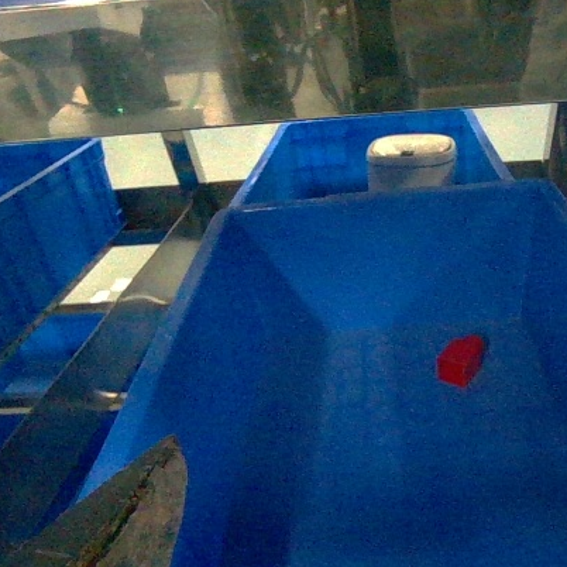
The width of the red brick at (460, 358) is 4 cm.
In camera coordinates, the red brick at (460, 358) has a depth of 58 cm.
